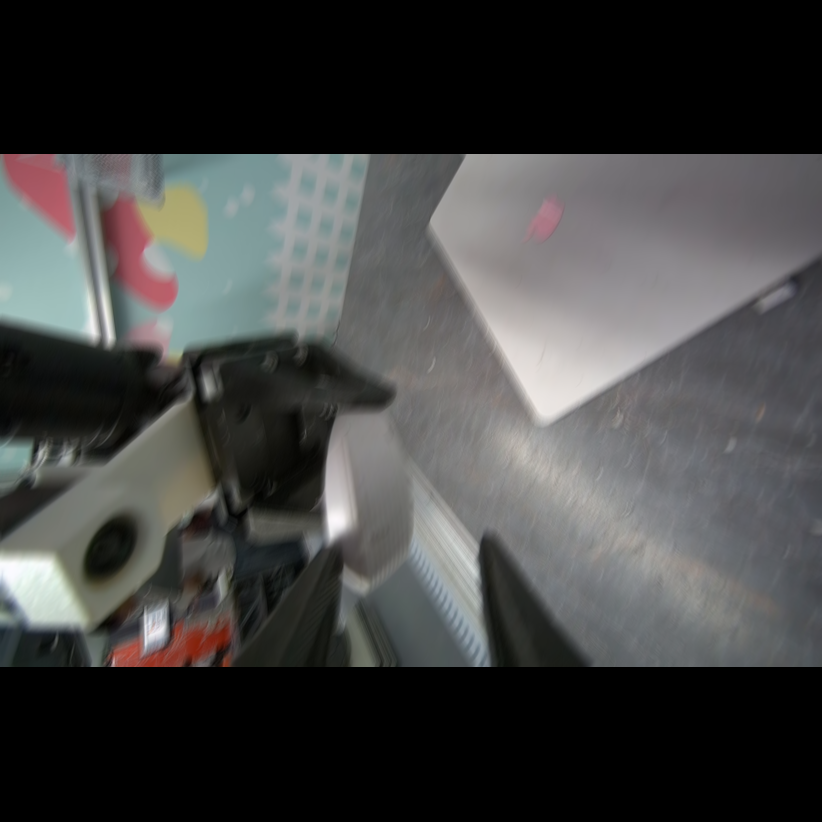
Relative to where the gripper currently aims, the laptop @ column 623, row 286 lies eighteen centimetres to the right and six centimetres up.
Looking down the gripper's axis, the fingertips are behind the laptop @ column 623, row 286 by nineteen centimetres.
